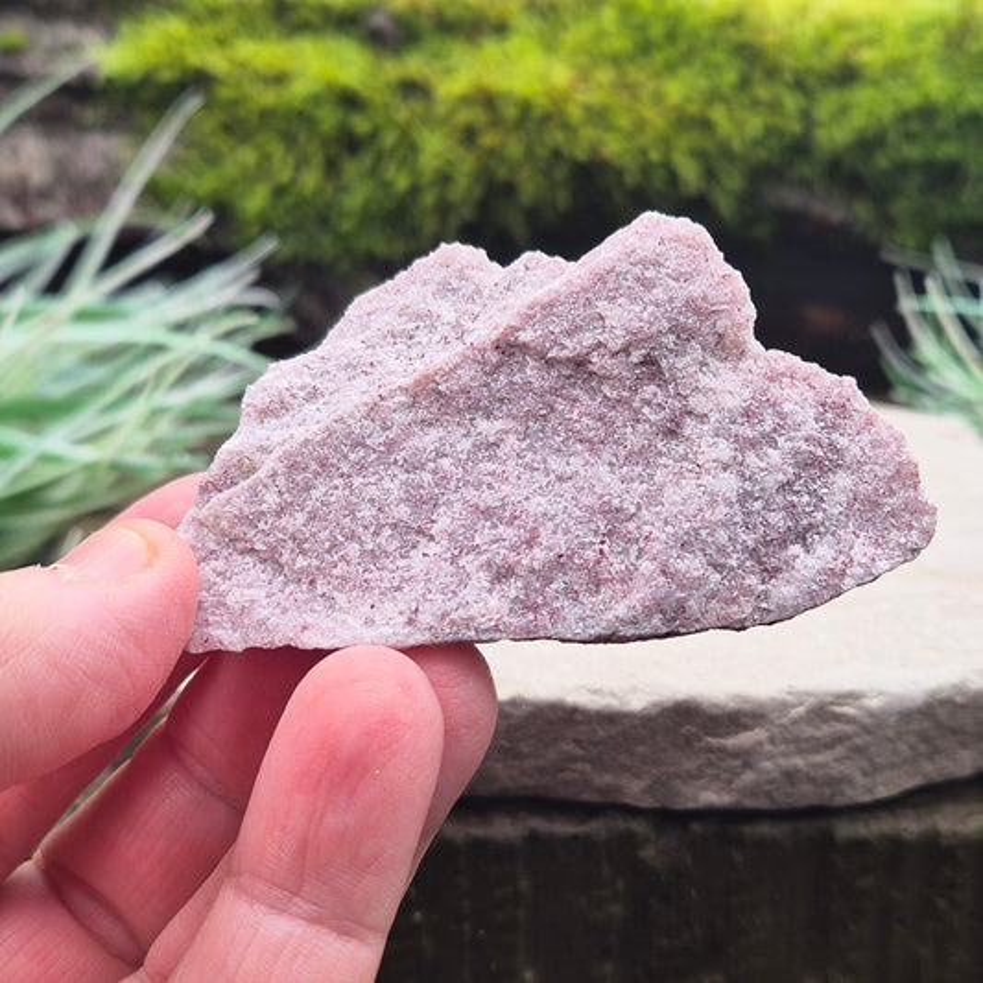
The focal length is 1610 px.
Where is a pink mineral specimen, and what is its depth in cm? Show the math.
Pixel: (548, 461)
Opposite edges: (200, 495), (897, 434)
Size in the image = √((897 - 200)² + (495 - 434)²) = 700 px
True size ≈ 7.9 cm
Depth = focal length · true size / size in the image = 1610 · 7.9 / 700 = 18.2 cm
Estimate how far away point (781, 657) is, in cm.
23.8
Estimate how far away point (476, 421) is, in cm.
18.5
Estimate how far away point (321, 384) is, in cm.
19.4
